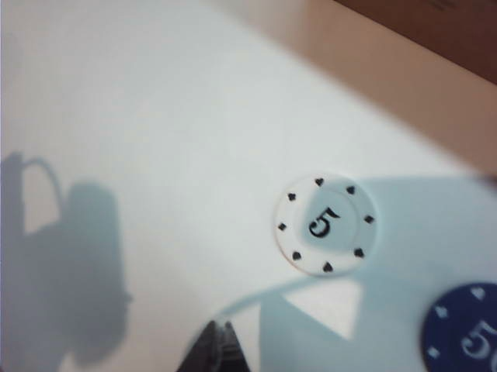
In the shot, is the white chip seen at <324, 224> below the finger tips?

no

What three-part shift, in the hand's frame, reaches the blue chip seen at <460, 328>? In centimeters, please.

7 right, 1 down and 1 forward

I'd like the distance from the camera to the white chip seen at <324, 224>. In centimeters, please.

13

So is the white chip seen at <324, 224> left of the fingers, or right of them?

right

